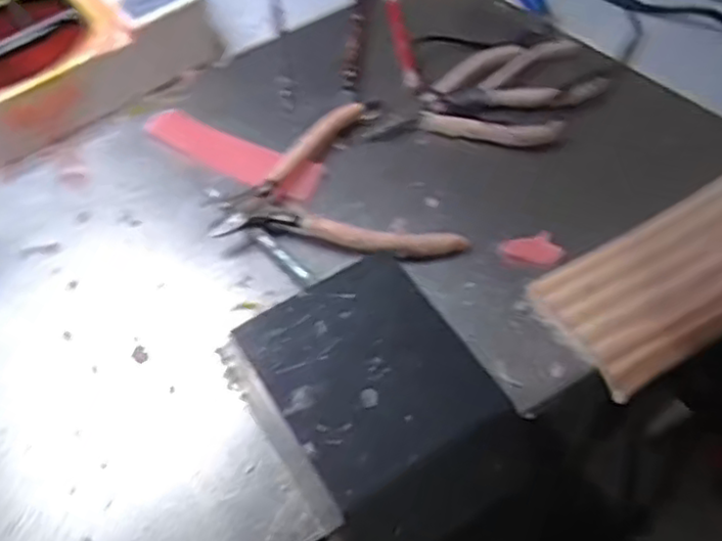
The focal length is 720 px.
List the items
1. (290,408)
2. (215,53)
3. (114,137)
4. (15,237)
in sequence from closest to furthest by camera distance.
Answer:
1. (290,408)
2. (15,237)
3. (114,137)
4. (215,53)

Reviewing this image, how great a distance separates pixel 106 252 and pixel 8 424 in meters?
0.12

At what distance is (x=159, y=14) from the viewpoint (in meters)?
0.47

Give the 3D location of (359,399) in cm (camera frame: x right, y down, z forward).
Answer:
(-0.2, 5.3, 29.9)

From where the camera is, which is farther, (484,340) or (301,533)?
(484,340)

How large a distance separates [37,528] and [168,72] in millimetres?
328

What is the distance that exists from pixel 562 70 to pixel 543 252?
0.15 m

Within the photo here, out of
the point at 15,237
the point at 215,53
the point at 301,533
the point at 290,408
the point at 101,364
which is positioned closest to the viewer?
the point at 290,408

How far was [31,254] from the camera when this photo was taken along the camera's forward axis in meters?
0.43

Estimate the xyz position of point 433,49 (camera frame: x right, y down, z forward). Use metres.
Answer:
(0.051, -0.162, 0.542)

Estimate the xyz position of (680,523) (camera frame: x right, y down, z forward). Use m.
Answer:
(0.241, 0.194, 0.594)

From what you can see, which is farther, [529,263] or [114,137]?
[114,137]

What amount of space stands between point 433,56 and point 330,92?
85 mm

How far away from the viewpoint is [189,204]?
45.0 centimetres

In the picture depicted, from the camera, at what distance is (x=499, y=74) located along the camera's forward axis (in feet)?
1.67

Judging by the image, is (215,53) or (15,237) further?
(215,53)

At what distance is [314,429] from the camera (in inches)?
11.45

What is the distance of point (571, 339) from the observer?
0.41 meters

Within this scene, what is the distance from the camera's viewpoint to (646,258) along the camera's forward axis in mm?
437

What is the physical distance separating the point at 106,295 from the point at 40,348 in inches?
1.91

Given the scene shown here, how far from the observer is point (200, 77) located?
52.3 cm

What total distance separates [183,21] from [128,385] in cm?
27.4

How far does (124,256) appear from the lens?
1.412 feet
